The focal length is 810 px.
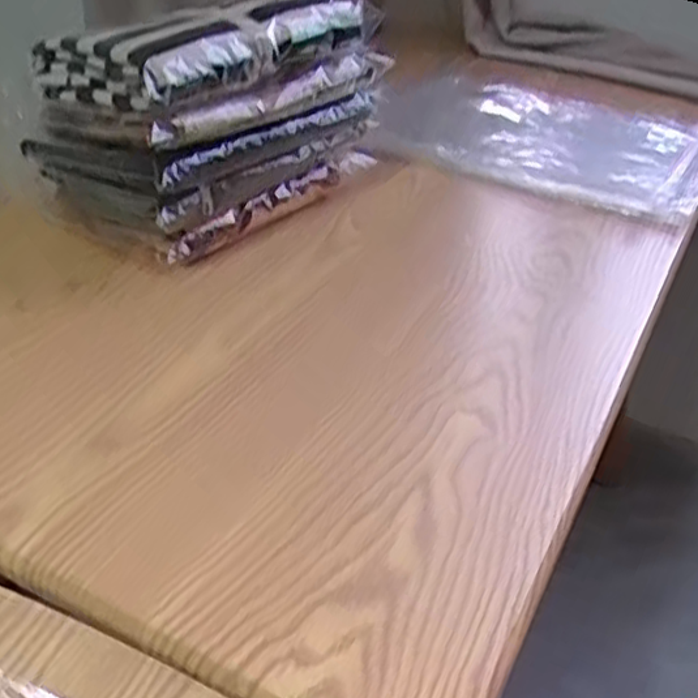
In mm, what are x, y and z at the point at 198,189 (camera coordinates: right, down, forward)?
(-124, -132, 667)

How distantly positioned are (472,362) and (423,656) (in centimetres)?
24.4

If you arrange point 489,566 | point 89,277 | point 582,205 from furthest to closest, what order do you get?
point 582,205, point 89,277, point 489,566

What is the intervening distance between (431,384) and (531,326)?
13.3 centimetres

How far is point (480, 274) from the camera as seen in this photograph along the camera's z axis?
71.2 centimetres

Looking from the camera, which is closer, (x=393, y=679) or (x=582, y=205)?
(x=393, y=679)

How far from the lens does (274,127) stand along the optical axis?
2.286 feet

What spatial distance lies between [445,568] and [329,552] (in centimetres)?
6.4

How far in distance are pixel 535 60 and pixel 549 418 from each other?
1051mm

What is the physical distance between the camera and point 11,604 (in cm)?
42.6

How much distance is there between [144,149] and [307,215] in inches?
8.09

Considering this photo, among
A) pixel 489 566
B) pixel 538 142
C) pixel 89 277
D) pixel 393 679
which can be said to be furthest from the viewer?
pixel 538 142

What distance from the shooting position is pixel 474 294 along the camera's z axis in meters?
0.706

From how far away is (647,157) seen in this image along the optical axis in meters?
1.010

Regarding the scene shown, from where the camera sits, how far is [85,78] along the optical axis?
649 millimetres

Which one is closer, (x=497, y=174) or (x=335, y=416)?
(x=335, y=416)

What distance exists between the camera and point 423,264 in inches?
28.76

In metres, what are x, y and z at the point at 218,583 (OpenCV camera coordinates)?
(-0.068, 0.122, 0.422)

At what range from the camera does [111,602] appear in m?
0.418

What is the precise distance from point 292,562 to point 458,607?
91 millimetres

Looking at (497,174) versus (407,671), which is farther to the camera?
(497,174)

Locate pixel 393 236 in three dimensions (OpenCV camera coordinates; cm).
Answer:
(4.2, -10.6, 76.3)

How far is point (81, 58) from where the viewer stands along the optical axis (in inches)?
25.43
